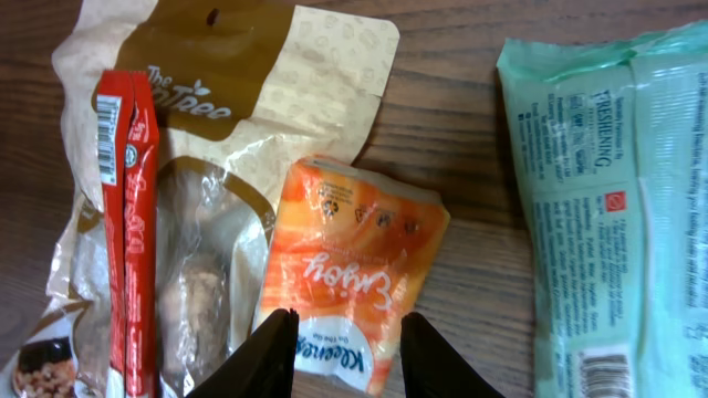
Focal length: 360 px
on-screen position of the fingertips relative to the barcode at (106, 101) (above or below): Below
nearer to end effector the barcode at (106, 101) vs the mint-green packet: The mint-green packet
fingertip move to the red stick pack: Left by 0.08 metres, up by 0.04 metres, forward by 0.05 metres
